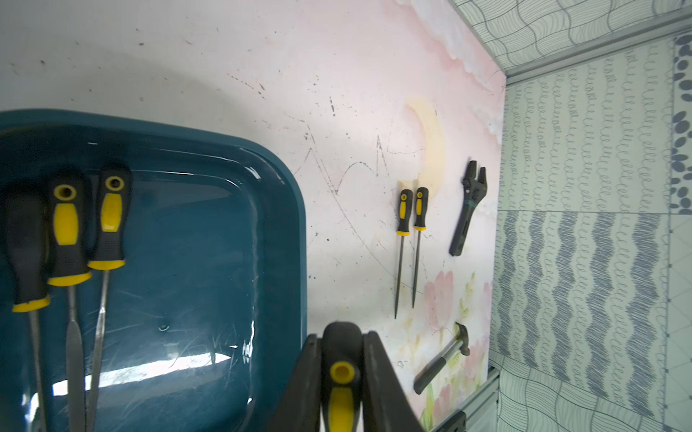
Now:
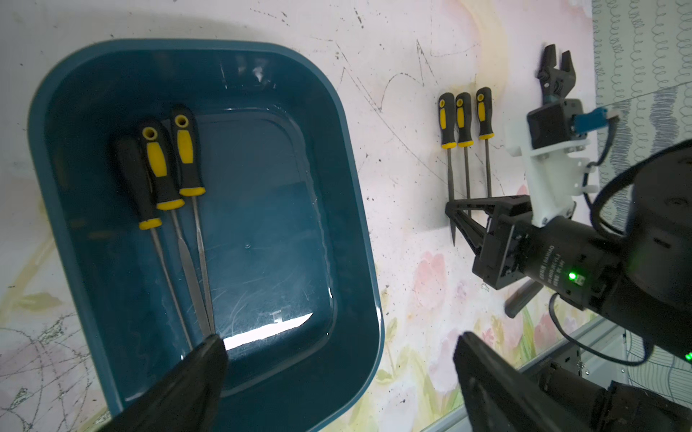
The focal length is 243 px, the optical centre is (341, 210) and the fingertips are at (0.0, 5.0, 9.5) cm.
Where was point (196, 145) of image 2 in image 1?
[126, 211]
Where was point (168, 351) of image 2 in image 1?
out of view
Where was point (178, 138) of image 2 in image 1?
[105, 202]
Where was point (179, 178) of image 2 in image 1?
[91, 244]
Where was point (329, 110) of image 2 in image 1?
[289, 200]
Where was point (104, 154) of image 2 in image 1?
out of view
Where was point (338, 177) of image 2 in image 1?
[285, 263]
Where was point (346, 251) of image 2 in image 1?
[278, 338]
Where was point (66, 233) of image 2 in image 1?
out of view
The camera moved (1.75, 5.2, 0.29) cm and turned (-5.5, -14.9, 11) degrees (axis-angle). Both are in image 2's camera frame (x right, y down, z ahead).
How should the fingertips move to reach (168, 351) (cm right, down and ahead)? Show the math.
Match in image 1: out of view, so can't triangulate
Estimated depth ≈ 18.2 cm
Right of the camera ≈ -12.9 cm
Down from the camera ≈ 9.9 cm
From the fingertips = (right, down, depth) - fingertips = (-12.9, 9.9, 18.2) - (0.0, 5.0, 9.5) = (-12.9, 4.9, 8.7) cm
If I closed now, would that point be between the fingertips? no
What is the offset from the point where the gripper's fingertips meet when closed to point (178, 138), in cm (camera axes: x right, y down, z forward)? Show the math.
Match in image 1: (105, 202)
Lens distortion: small
With the camera's turn undone = (105, 202) rotated by (5.5, 14.9, -11) degrees = (205, 214)
Shift in y = 214 - 138 = 76 px
Pixels from centre = 214 - 210 = 4 px
Depth = (focal length · move down - pixels from centre · move ahead) / shift = (243 · 5.2 - 4 · 0.29) / 76 = (1263.6 - 1.16) / 76 = 1262.44 / 76 = 16.6 cm
Right of the camera ≈ -11.1 cm
Down from the camera ≈ -4.6 cm
From the fingertips = (right, down, depth) - fingertips = (-11.1, -4.6, 16.6) - (0.0, 5.0, 9.5) = (-11.1, -9.6, 7.1) cm
If I closed now, would that point be between the fingertips? no
